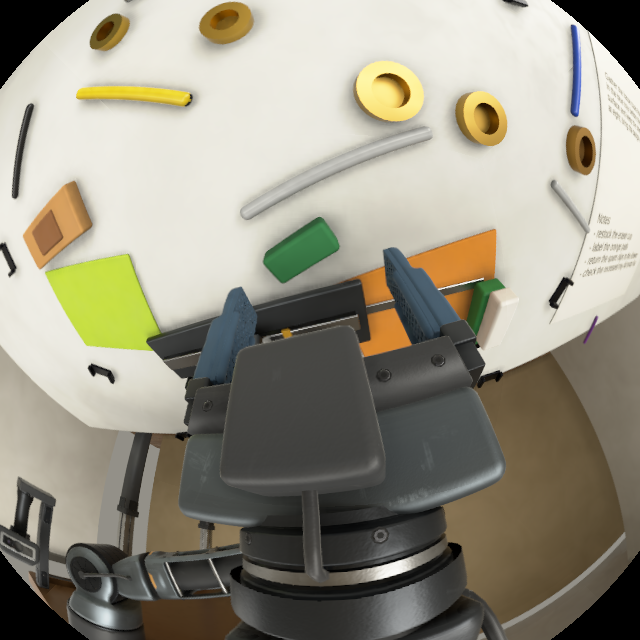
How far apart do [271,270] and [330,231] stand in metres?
0.055

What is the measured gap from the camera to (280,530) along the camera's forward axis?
0.038 meters

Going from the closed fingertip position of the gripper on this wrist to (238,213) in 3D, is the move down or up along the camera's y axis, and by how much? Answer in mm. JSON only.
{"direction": "up", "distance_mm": 60}

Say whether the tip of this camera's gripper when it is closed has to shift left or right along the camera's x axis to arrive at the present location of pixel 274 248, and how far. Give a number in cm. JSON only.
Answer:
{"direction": "left", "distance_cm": 3.3}

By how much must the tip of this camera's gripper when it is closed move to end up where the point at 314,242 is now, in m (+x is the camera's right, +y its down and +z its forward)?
(-0.001, -0.033, 0.013)

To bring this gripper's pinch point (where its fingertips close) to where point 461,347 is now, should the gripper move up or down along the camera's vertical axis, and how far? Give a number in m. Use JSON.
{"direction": "down", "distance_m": 0.034}

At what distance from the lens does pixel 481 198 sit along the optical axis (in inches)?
6.37

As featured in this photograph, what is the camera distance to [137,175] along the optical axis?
0.128 meters

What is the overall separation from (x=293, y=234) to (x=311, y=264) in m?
0.028

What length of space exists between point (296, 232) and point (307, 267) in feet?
0.095

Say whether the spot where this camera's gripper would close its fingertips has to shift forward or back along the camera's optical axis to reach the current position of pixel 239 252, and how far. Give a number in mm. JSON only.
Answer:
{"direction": "forward", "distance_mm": 33}

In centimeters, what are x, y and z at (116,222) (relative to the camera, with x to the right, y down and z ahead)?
(-18.8, -9.0, 15.0)

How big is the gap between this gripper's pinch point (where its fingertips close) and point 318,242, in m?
0.036

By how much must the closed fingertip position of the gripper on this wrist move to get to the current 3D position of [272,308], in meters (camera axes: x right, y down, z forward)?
(-0.041, 0.013, 0.060)

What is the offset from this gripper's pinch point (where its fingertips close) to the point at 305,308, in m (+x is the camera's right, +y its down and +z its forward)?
(-0.010, 0.013, 0.062)

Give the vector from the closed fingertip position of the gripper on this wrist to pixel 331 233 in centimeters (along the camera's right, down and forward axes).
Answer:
(1.2, -4.0, 1.2)

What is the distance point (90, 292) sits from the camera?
18.8cm

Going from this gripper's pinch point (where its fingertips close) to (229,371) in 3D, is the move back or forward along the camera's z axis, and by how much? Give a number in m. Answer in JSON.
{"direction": "back", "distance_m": 0.045}

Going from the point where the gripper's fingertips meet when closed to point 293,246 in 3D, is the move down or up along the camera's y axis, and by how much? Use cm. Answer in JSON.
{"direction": "up", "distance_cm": 3.1}

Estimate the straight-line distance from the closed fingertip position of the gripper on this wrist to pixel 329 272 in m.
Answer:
0.058
